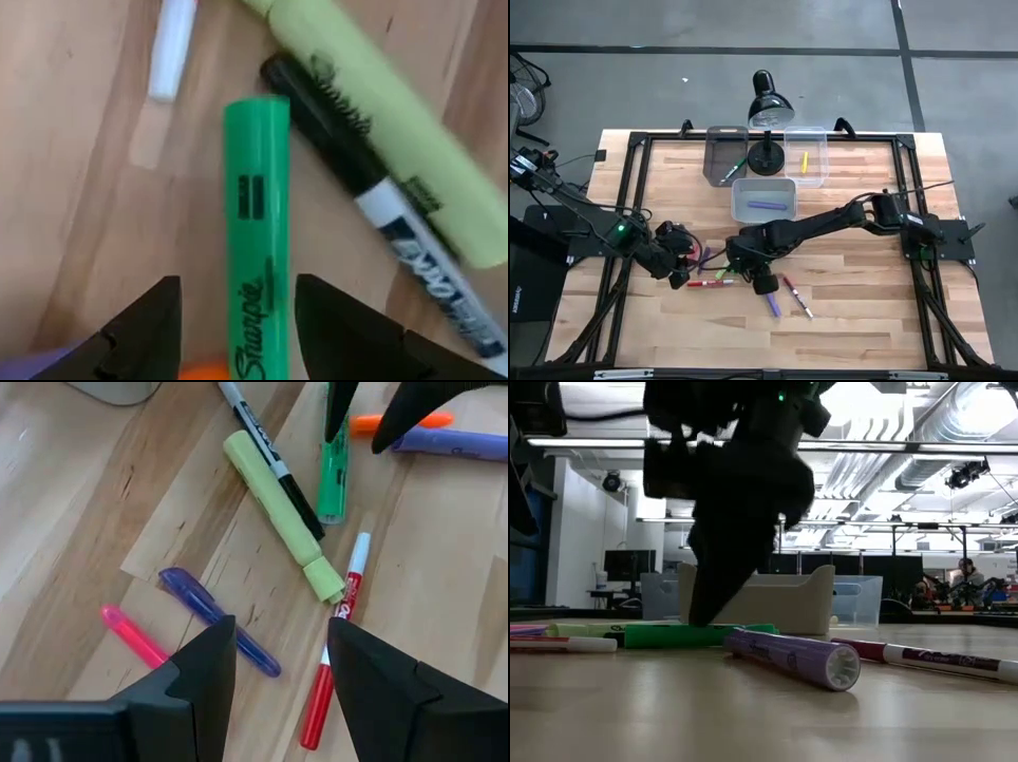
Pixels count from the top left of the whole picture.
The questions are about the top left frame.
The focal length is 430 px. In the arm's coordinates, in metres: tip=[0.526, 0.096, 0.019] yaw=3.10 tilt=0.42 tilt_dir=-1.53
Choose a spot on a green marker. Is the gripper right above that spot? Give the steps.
Green marker: pixel (255, 265)
Spot straight below the gripper: (242, 289)
Error right in the image ≈ 0.004 m
Error up in the image ≈ 0.006 m
Image right, in the arm's axes = (cos(yaw), sin(yaw)) = (cos(3.10), sin(3.10)) = (-0.999, 0.042)
Image up, in the arm's axes = (-sin(yaw), cos(yaw)) = (-0.042, -0.999)
Move = error right × image right + error up × image up = 0.004 × (-0.999, 0.042) + 0.006 × (-0.042, -0.999) = (-0.004, -0.006) m
Goal = tip + move = (0.526, 0.096) + (-0.004, -0.006) = (0.522, 0.090) m
Length of the move = √((-0.004)² + (-0.006)²) = 0.007 m
Lined up (within 0.02 m)? 0.007 < 0.02, so yes
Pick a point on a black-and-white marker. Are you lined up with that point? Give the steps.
Black-and-white marker: pixel (375, 198)
Spot straight below the gripper: (242, 289)
Error right in the image ≈ 0.037 m
Error up in the image ≈ 0.025 m
Image right, in the arm's axes = (cos(yaw), sin(yaw)) = (cos(3.10), sin(3.10)) = (-0.999, 0.042)
Image up, in the arm's axes = (-sin(yaw), cos(yaw)) = (-0.042, -0.999)
Move = error right × image right + error up × image up = 0.037 × (-0.999, 0.042) + 0.025 × (-0.042, -0.999) = (-0.038, -0.023) m
Goal = tip + move = (0.526, 0.096) + (-0.038, -0.023) = (0.488, 0.073) m
Length of the move = √((-0.038)² + (-0.023)²) = 0.044 m
Lined up (within 0.02 m)? 0.044 ≥ 0.02, so no
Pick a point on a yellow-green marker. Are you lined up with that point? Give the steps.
Yellow-green marker: pixel (380, 127)
Spot straight below the gripper: (242, 289)
Error right in the image ≈ 0.037 m
Error up in the image ≈ 0.044 m
Image right, in the arm's axes = (cos(yaw), sin(yaw)) = (cos(3.10), sin(3.10)) = (-0.999, 0.042)
Image up, in the arm's axes = (-sin(yaw), cos(yaw)) = (-0.042, -0.999)
Move = error right × image right + error up × image up = 0.037 × (-0.999, 0.042) + 0.044 × (-0.042, -0.999) = (-0.039, -0.042) m
Goal = tip + move = (0.526, 0.096) + (-0.039, -0.042) = (0.487, 0.054) m
Length of the move = √((-0.039)² + (-0.042)²) = 0.057 m
Lined up (within 0.02 m)? 0.057 ≥ 0.02, so no
